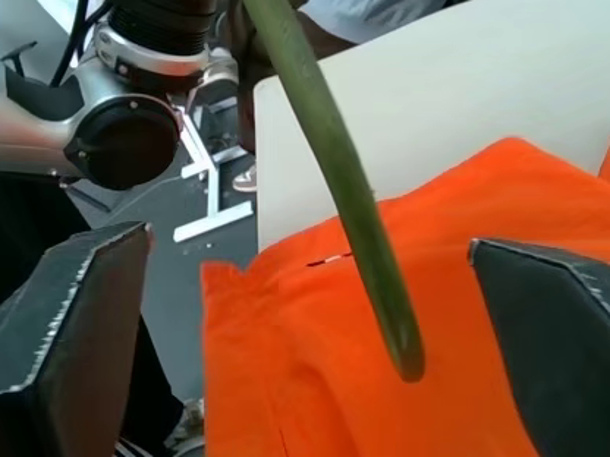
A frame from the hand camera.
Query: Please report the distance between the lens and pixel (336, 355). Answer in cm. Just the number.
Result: 30.3
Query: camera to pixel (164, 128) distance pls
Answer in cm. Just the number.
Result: 33.4
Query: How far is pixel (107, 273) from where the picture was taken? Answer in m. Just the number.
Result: 0.077
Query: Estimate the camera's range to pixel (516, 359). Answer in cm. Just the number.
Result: 9.2
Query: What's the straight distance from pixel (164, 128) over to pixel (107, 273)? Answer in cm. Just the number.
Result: 27.1
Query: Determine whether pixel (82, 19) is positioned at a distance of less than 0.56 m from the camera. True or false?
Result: True.
